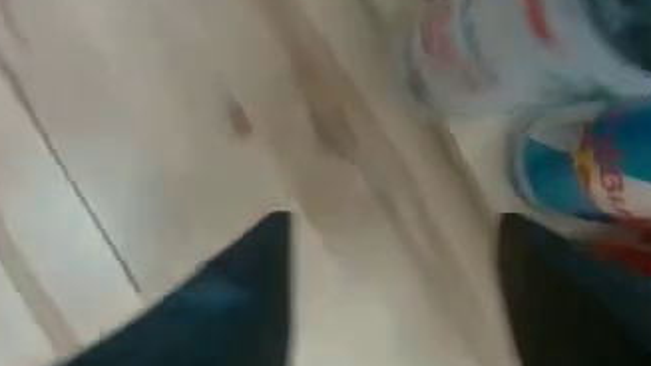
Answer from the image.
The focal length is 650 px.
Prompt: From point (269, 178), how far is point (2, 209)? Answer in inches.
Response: 4.9 inches.

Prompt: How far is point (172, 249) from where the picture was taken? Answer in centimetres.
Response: 32.0 centimetres.

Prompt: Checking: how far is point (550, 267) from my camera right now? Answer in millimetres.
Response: 85 millimetres.

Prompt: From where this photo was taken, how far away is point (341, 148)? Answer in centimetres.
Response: 33.3 centimetres.

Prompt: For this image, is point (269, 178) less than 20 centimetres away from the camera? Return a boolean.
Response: False

